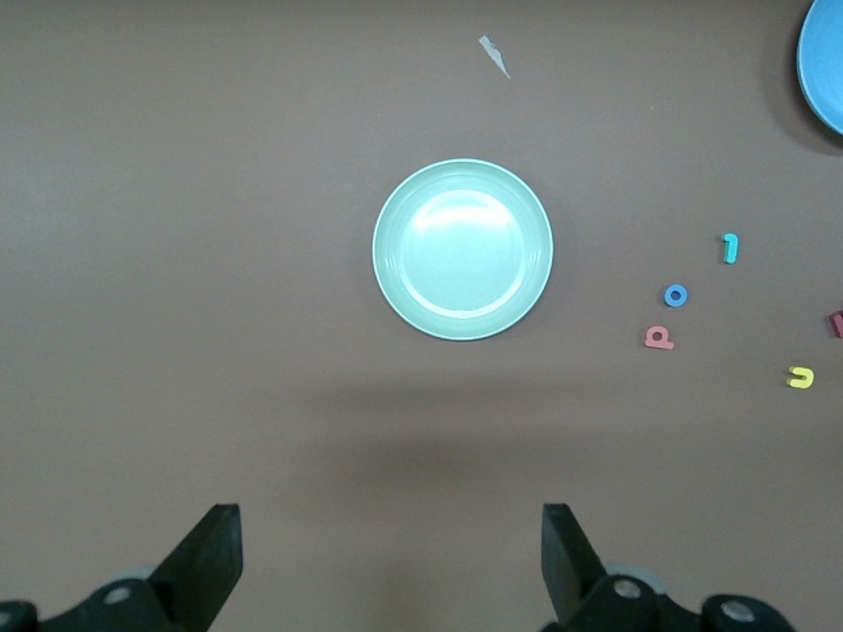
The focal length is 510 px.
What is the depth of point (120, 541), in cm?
64.5
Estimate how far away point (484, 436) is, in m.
0.606
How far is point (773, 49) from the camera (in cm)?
54.1
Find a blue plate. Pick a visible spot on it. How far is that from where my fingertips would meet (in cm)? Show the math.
Where the fingertips would meet: pixel (393, 514), depth ~ 16.4 cm
Blue plate: pixel (464, 240), depth ~ 57.4 cm
Forward = object depth - fingertip depth = 57.4 - 16.4 = 41.0 cm
Right of the fingertips ~ 5.4 cm
Down from the fingertips ~ -15.4 cm
Total distance = sqrt(forward**2 + right**2 + down**2) = sqrt(41.0**2 + 5.4**2 + (-15.4)**2) = 44.1 cm
